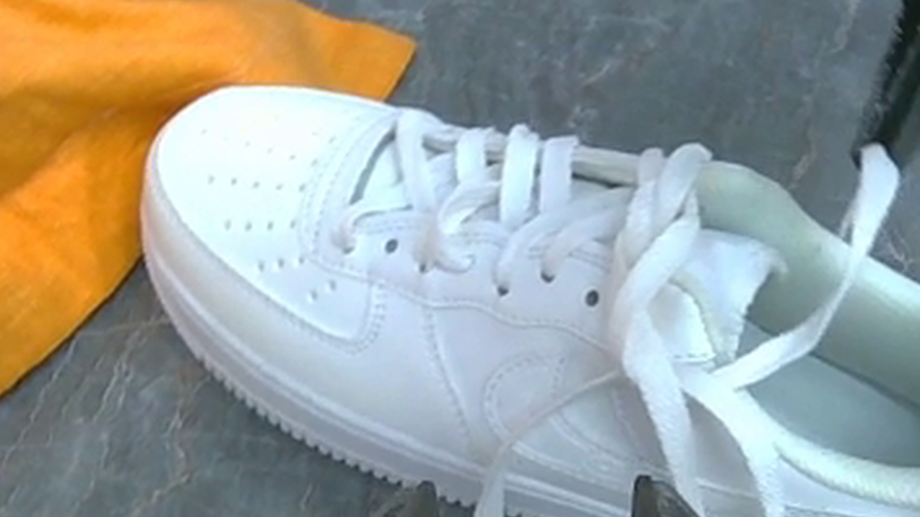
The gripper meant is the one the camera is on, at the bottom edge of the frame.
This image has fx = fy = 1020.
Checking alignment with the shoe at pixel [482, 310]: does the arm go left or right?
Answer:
left
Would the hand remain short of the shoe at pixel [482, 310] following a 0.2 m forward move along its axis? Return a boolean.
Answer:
false
